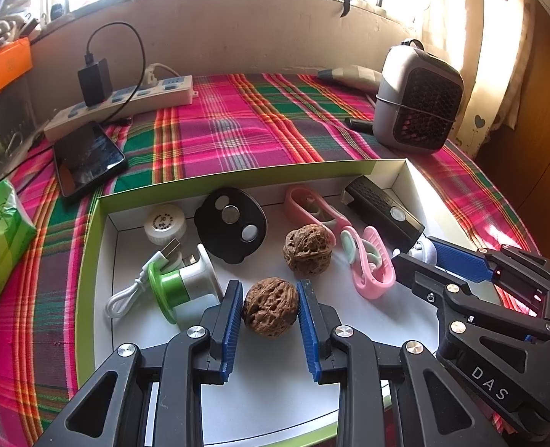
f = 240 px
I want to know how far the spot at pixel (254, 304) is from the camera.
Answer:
about 105 mm
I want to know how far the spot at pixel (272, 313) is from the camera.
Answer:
about 101 mm
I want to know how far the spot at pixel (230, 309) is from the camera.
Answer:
about 93 mm
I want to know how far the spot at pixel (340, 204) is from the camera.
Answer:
about 180 mm
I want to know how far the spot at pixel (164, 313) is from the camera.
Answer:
about 97 mm
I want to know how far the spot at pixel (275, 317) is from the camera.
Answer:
about 101 mm
